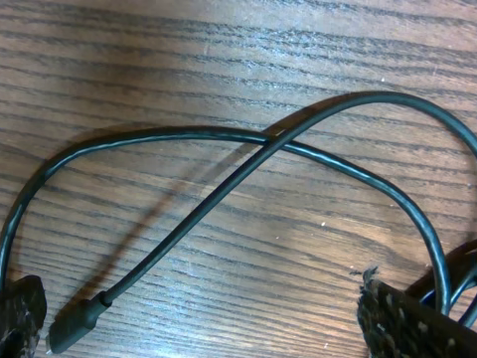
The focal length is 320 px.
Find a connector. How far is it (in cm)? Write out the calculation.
Location: (72, 326)
Edges: (68, 313), (85, 333)
Apparent size = sqrt((85 - 68)^2 + (333 - 313)^2) = 26 px
Physical size: about 1.1 cm
Depth = focal length * physical size / apparent size = 320 * 1.1 / 26 = 13.5 cm
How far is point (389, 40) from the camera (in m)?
0.11
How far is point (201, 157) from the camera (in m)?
0.12
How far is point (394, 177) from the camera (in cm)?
12.7
